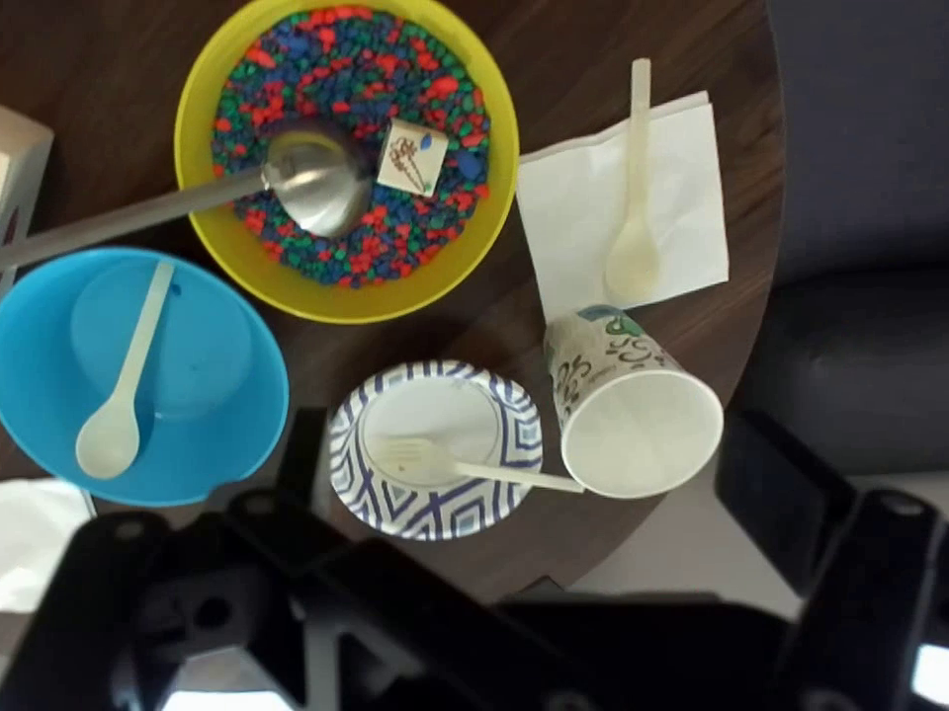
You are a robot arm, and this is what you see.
A grasp on the small cream-white block seen at (415,146) requires a jaw opening of about 3.1 cm.
The straight-line distance between the yellow bowl seen at (331,304) and the small cream-white block seen at (415,146) is 10.3 cm.
The z-distance from the camera to the small cream-white block seen at (415,146) is 36.9 cm.
